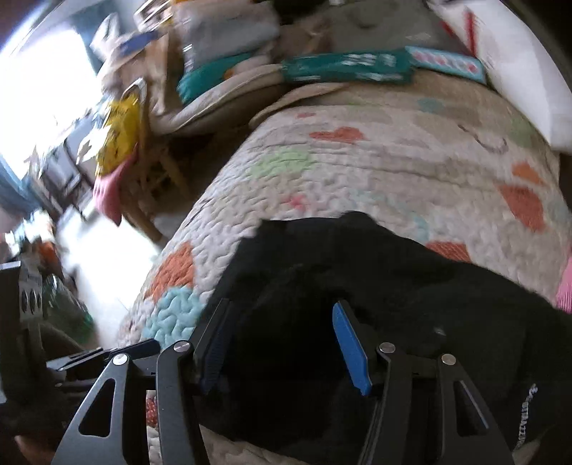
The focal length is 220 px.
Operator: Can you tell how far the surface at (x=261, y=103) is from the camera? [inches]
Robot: Maybe 19 in.
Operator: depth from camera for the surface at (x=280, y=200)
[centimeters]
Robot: It's about 26 cm away.
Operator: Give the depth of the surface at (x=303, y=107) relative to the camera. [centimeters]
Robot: It's roughly 43 cm from the lens.
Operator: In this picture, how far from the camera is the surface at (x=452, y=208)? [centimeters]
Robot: About 20 cm.
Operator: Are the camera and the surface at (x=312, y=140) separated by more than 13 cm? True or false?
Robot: true
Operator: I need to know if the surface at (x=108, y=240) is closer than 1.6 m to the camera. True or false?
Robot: true
